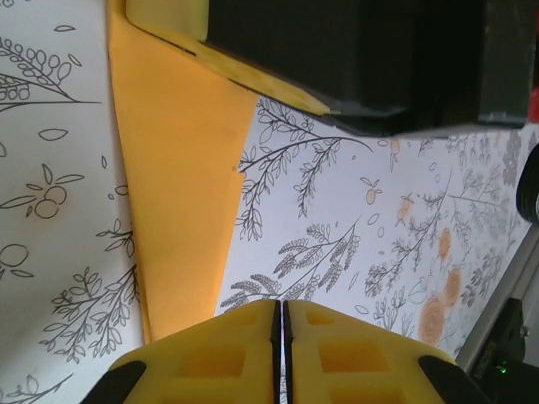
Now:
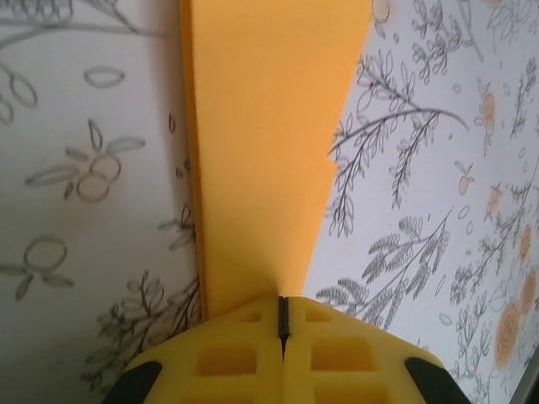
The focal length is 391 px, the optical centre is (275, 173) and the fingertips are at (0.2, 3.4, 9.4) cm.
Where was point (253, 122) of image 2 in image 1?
[166, 158]
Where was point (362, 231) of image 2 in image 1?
[271, 236]
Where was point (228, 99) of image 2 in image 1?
[146, 143]
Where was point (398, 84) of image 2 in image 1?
[298, 119]
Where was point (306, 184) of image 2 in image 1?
[214, 201]
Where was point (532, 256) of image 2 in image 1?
[454, 255]
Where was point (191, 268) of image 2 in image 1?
[123, 264]
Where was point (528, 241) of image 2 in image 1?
[448, 242]
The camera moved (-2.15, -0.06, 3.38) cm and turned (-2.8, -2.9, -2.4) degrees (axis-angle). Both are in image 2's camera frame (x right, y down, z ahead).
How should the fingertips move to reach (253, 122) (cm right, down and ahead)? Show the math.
Match in image 1: (166, 158)
Lens distortion: small
With the camera's turn undone = (166, 158) rotated by (2.8, 2.9, 2.4) degrees = (188, 135)
Parallax in x = 188 - 253 = -65 px
Pixels from centre = 188 - 275 = -87 px
Depth = (focal length × move right - pixels from centre × move ahead) / parallax = (391 × (-2.15) - (-87) × 3.38) / (-65) = (-840.65 - (-294.06)) / (-65) = -546.59 / (-65) = 8.4 cm
Right of the camera = (x - centre x) × depth / focal length = (253 - 275) × 8.4 / 391 = -0.5 cm
Down from the camera = (y - centre y) × depth / focal length = (122 - 173) × 8.4 / 391 = -1.1 cm
Offset = (right, down, depth) - fingertips = (-0.5, -1.1, 8.4) - (0.2, 3.4, 9.4) = (-0.7, -4.5, -1.0) cm
Between the fingers? no
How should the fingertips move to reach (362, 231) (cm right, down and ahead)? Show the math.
Match in image 1: (271, 236)
Lens distortion: small
With the camera's turn undone = (271, 236) rotated by (2.8, 2.9, 2.4) degrees = (289, 217)
Parallax in x = 289 - 362 = -73 px
Pixels from centre = 289 - 275 = 14 px
Depth = (focal length × move right - pixels from centre × move ahead) / parallax = (391 × (-2.15) - 14 × 3.38) / (-73) = (-840.65 - 47.32) / (-73) = -887.97 / (-73) = 12.2 cm
Right of the camera = (x - centre x) × depth / focal length = (362 - 275) × 12.2 / 391 = 2.7 cm
Down from the camera = (y - centre y) × depth / focal length = (231 - 173) × 12.2 / 391 = 1.8 cm
Offset = (right, down, depth) - fingertips = (2.7, 1.8, 12.2) - (0.2, 3.4, 9.4) = (2.5, -1.6, 2.8) cm
Between the fingers? no
